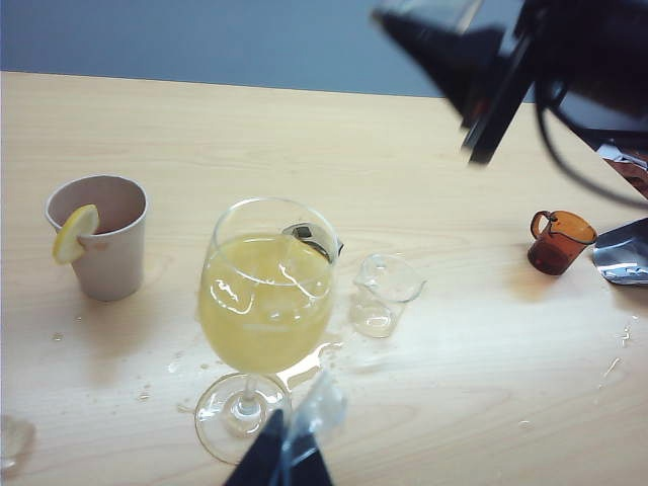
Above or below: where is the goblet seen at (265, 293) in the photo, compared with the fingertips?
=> Above.
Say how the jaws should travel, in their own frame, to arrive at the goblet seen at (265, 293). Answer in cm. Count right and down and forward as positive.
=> [-2.7, 6.0, 13.3]
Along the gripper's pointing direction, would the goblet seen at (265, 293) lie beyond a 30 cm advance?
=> No.
